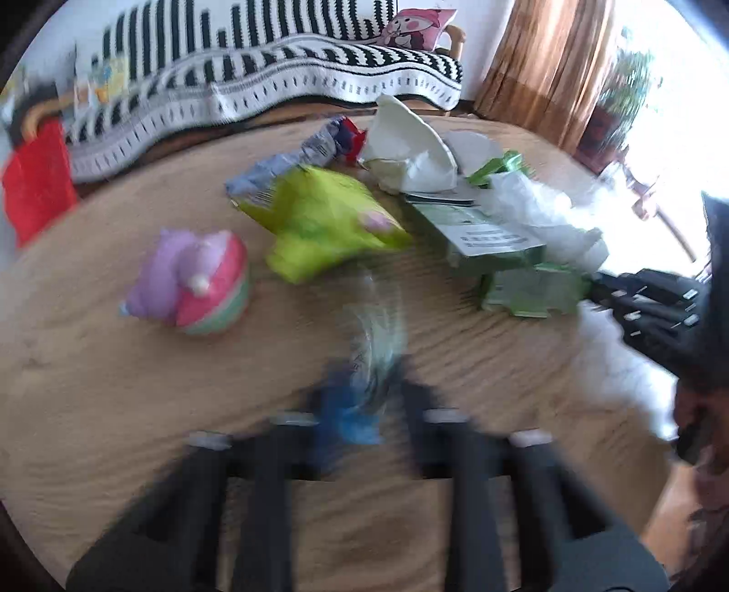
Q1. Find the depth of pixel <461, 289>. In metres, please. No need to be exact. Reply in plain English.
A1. Pixel <461, 289> appears at a camera distance of 0.18 m.

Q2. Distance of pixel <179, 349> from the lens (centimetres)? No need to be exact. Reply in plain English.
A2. Pixel <179, 349> sits 13 cm from the camera.

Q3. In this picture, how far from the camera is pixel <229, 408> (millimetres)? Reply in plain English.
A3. The distance from the camera to pixel <229, 408> is 119 mm.

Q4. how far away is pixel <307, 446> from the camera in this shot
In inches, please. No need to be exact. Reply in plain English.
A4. Looking through the camera, pixel <307, 446> is about 3 in away.

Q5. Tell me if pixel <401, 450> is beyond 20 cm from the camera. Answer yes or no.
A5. No

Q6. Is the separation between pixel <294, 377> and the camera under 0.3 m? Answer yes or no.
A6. Yes

